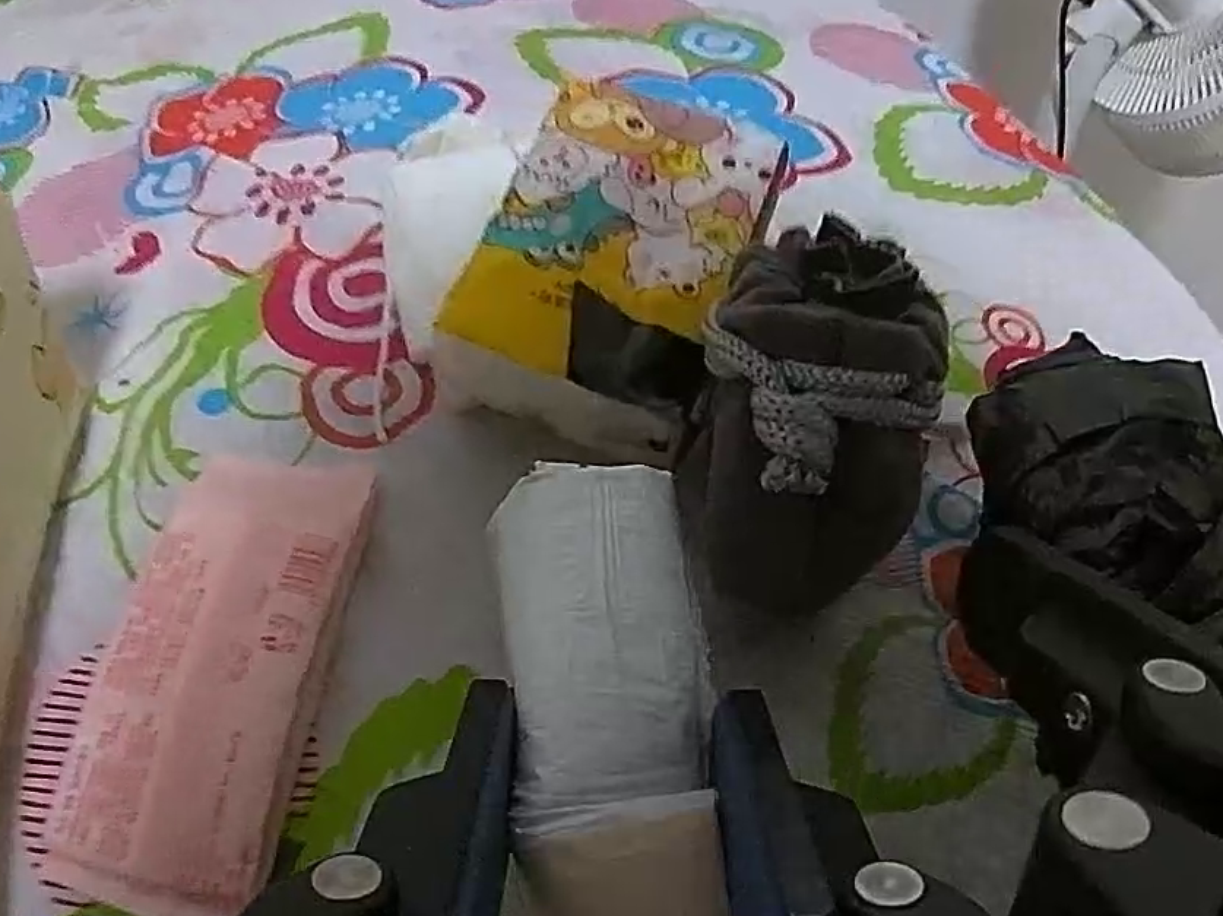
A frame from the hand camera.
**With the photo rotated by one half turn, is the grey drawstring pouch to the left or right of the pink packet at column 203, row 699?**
Left

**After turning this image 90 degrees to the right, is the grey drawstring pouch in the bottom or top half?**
Bottom

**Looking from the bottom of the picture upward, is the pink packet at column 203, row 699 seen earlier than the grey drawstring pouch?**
Yes

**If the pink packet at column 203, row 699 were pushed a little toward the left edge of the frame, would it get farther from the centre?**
Yes

